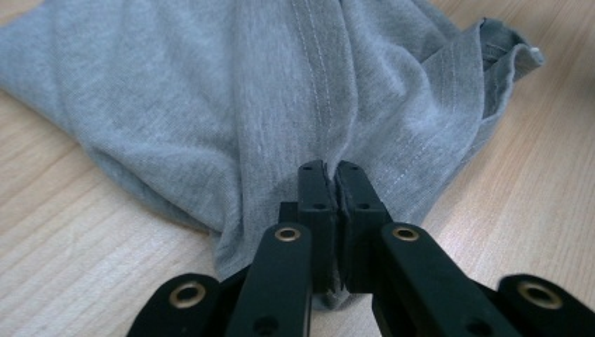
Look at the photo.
The camera sees point (463, 186) at a depth of 0.16 m.
The camera sees point (465, 63) at a depth of 0.17 m.
The camera sees point (288, 24) at a depth of 0.17 m.
The camera sees point (476, 221) at a depth of 0.15 m.
The camera sees point (392, 47) at a depth of 0.17 m.
The camera sees point (167, 179) at a depth of 0.11 m.
